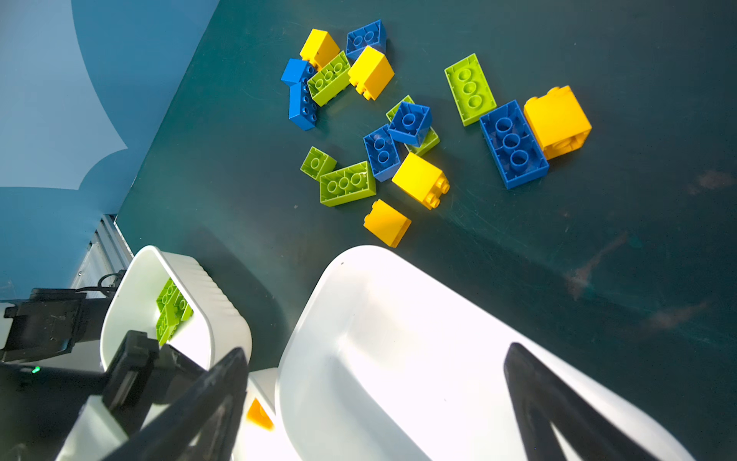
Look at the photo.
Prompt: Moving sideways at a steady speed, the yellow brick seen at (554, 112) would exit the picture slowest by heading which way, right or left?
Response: left

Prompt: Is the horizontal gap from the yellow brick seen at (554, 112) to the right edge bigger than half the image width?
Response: no

